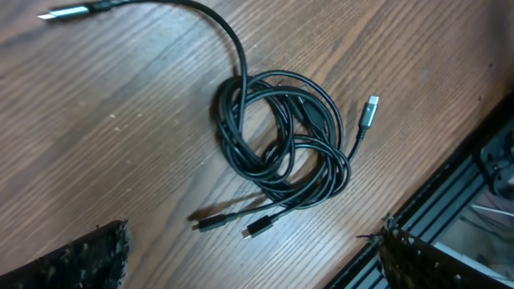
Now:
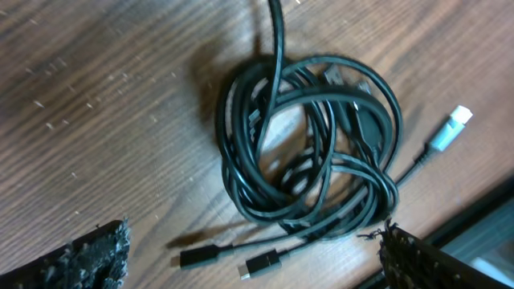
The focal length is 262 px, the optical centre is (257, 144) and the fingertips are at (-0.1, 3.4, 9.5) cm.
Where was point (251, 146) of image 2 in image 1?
[235, 125]
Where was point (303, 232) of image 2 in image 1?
[285, 199]
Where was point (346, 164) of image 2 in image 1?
[307, 144]
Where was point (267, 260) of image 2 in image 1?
[262, 223]
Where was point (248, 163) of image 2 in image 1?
[236, 134]
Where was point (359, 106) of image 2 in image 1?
[303, 100]
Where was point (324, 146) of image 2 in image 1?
[287, 129]
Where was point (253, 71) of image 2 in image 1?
[231, 83]
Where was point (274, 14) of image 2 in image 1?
[239, 51]
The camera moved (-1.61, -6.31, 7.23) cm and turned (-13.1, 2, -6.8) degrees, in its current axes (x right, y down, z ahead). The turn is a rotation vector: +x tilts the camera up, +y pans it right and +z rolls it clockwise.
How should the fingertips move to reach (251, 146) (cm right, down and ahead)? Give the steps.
Same point in image 1: (235, 125)
Lens distortion: small
With the camera's turn undone = (235, 125) rotated by (13.1, -2, 6.8) degrees = (231, 59)
Disparity in y = 59 − 146 = -87 px
Pixels from centre = 59 − 144 = -85 px
Depth = (focal length × move down − pixels from centre × move ahead) / disparity = (262 × (-6.31) − (-85) × 7.23) / (-87) = (-1653.22 − (-614.55)) / (-87) = -1038.67 / (-87) = 11.9 cm
Right of the camera = (x − centre x) × depth / focal length = (251 − 257) × 11.9 / 262 = -0.3 cm
Down from the camera = (y − centre y) × depth / focal length = (146 − 144) × 11.9 / 262 = 0.1 cm
Offset = (right, down, depth) − fingertips = (-0.3, 0.1, 11.9) − (-0.1, 3.4, 9.5) = (-0.2, -3.3, 2.4) cm
Would the fingertips close on that exact spot? no
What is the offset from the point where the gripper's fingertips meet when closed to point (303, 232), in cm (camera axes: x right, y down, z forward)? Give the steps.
Same point in image 1: (285, 199)
Lens distortion: small
With the camera's turn undone = (285, 199) rotated by (13.1, -2, 6.8) degrees = (272, 141)
Disparity in y = 141 − 232 = -91 px
Pixels from centre = 141 − 144 = -3 px
Depth = (focal length × move down − pixels from centre × move ahead) / disparity = (262 × (-6.31) − (-3) × 7.23) / (-91) = (-1653.22 − (-21.69)) / (-91) = -1631.53 / (-91) = 17.9 cm
Right of the camera = (x − centre x) × depth / focal length = (303 − 257) × 17.9 / 262 = 3.1 cm
Down from the camera = (y − centre y) × depth / focal length = (232 − 144) × 17.9 / 262 = 6.0 cm
Offset = (right, down, depth) − fingertips = (3.1, 6.0, 17.9) − (-0.1, 3.4, 9.5) = (3.2, 2.6, 8.4) cm
Would the fingertips close on that exact spot? no
